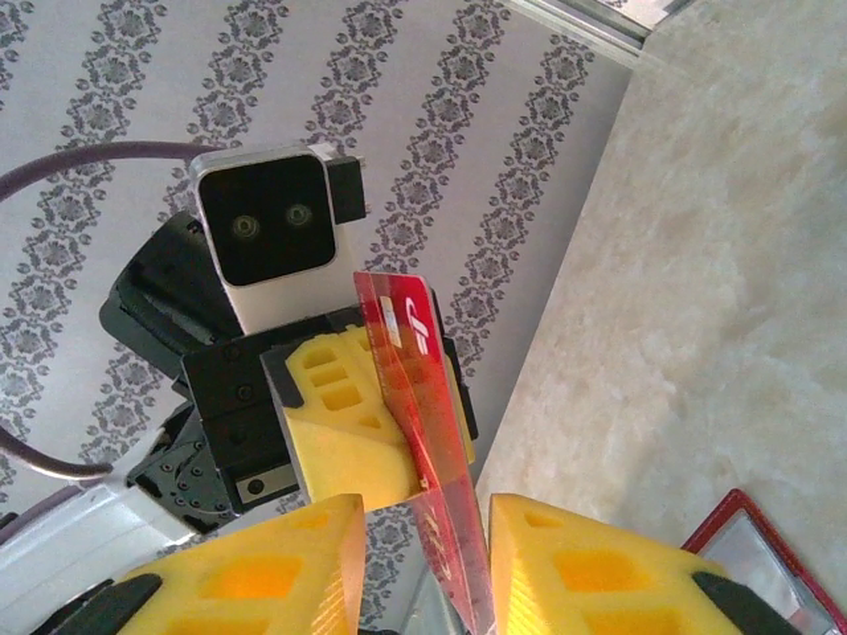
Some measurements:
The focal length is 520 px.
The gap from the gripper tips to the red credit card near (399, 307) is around 41 millimeters.
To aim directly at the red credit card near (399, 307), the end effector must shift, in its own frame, up.
